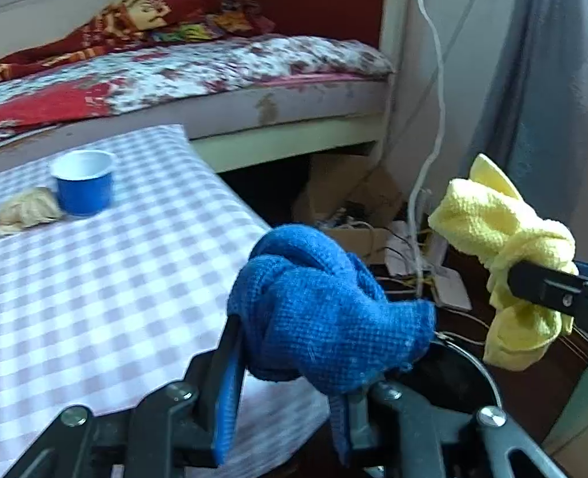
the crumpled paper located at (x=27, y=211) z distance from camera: 12 inches
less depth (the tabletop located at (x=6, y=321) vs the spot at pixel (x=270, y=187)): The tabletop located at (x=6, y=321)
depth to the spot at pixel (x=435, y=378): 20 inches
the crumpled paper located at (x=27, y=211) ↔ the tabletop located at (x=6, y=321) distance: 6 inches
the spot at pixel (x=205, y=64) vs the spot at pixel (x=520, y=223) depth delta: 22 inches
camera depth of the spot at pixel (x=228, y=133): 30 inches
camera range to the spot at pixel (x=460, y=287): 35 inches
